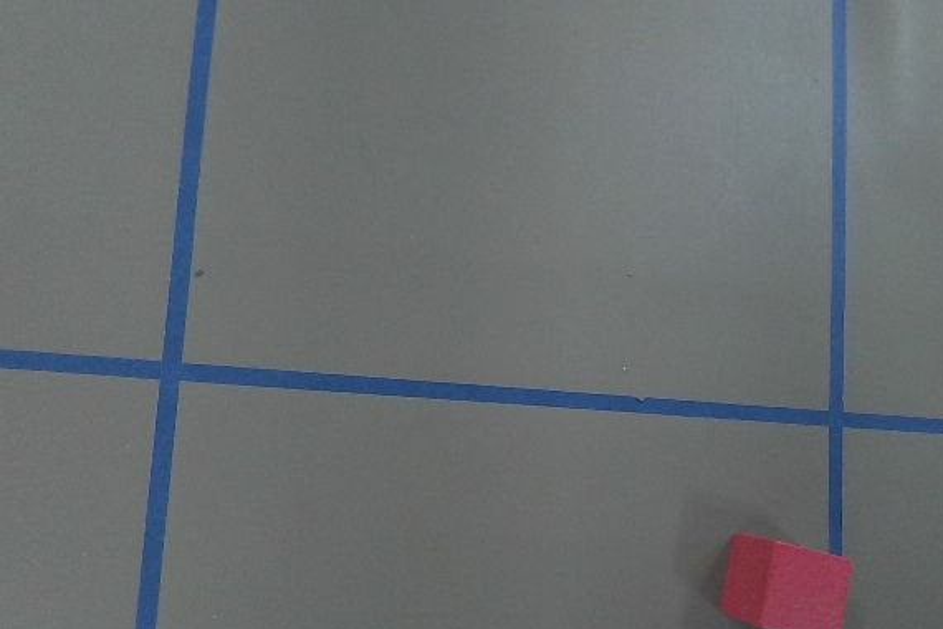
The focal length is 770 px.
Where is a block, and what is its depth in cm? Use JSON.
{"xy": [788, 588], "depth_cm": 42.9}
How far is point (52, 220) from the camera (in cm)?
41.0
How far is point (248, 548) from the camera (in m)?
0.42
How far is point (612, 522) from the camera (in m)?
0.46
